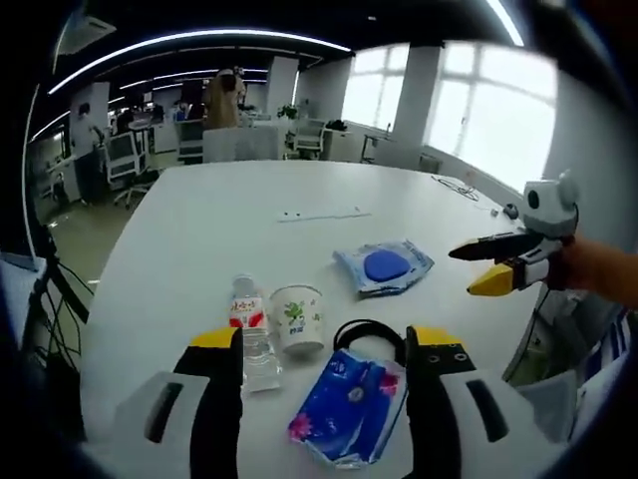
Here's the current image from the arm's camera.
* **pixel <236, 190> z-depth:** 65 cm
* **pixel <226, 227> depth estimate:** 47 cm
* **depth to pixel <451, 157>:** 220 cm
* **further back: pixel <443, 178> or pixel <342, 95>:** pixel <342, 95>
